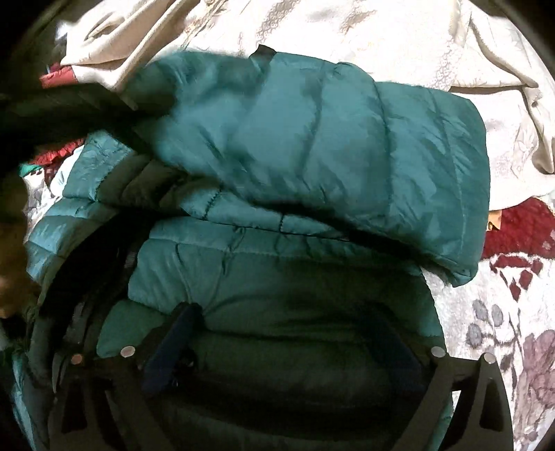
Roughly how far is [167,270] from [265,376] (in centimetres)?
7.8

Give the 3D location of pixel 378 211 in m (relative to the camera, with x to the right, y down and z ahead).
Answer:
(0.051, -0.017, 0.100)

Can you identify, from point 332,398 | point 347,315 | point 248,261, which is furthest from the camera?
point 248,261

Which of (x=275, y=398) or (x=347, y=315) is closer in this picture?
(x=275, y=398)

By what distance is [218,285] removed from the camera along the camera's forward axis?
102mm

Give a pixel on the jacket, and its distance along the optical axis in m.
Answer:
(312,146), 0.108 m

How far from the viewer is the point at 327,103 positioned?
0.111 m

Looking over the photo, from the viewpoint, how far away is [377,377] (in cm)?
6.9

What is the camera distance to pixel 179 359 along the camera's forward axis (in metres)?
0.076

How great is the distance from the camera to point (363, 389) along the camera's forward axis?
6.7 cm

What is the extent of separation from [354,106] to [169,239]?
145mm

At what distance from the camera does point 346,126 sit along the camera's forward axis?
0.347 feet

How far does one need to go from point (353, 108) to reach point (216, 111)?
83 millimetres

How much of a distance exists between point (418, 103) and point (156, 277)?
0.207 m

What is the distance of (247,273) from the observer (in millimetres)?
105

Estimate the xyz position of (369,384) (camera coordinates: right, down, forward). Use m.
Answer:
(0.037, 0.057, 0.067)

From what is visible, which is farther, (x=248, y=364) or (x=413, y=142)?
(x=413, y=142)

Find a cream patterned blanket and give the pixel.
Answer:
(381, 31)

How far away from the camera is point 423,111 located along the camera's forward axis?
0.101 m
